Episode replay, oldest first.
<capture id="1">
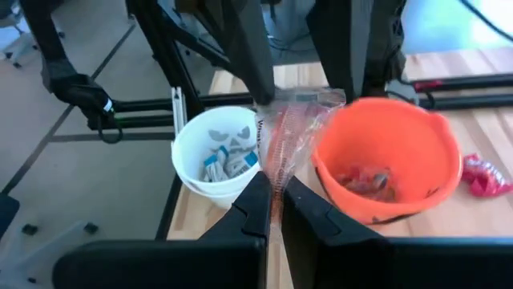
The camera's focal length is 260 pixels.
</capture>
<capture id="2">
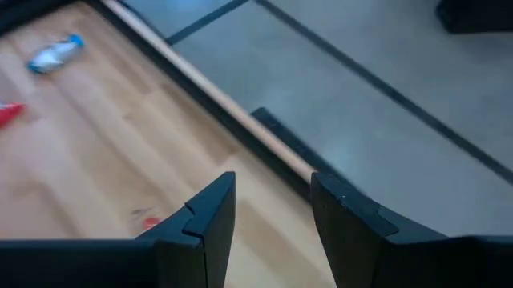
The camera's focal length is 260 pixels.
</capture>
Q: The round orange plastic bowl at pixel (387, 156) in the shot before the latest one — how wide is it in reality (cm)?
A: 16.8 cm
